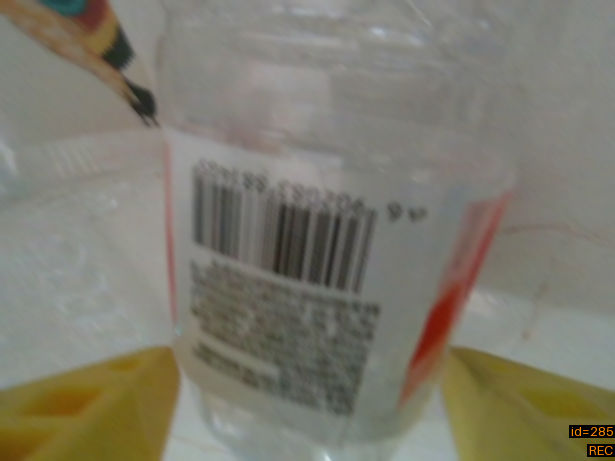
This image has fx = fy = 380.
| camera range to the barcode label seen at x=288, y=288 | 2 inches |
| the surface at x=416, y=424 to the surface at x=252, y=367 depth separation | 3 inches |
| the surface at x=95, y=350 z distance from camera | 7 inches |
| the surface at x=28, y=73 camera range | 5 inches |
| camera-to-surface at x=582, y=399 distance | 3 inches |
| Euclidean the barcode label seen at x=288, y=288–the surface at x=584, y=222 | 3 inches |
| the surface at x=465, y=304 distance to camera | 5 inches |
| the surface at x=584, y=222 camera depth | 4 inches |
